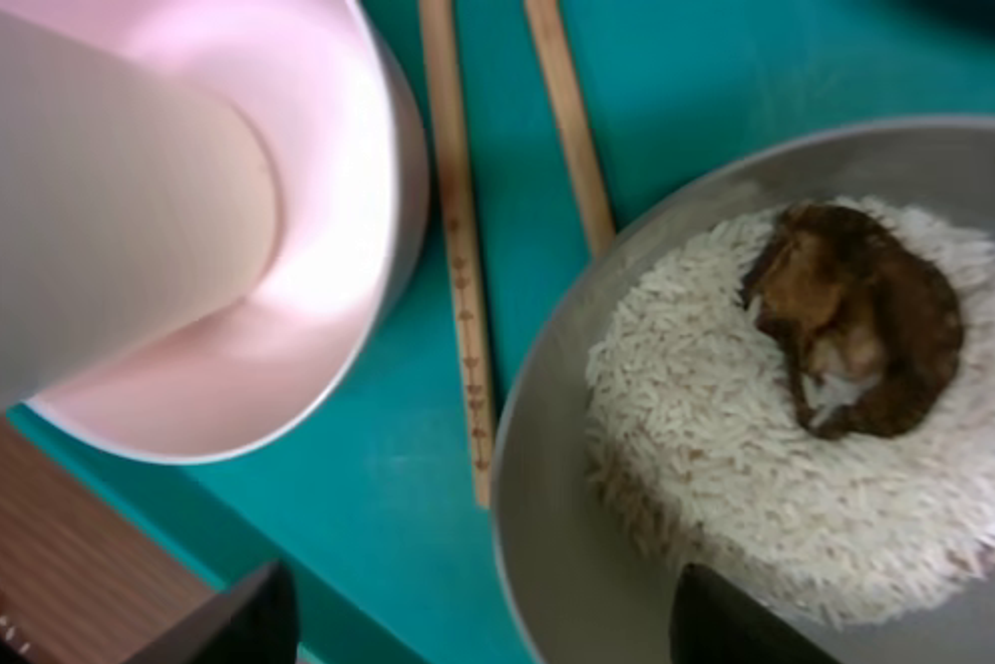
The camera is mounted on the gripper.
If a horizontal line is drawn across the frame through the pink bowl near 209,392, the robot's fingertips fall below it.
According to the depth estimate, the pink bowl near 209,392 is 157 mm from the camera.
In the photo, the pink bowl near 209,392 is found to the left of the gripper.
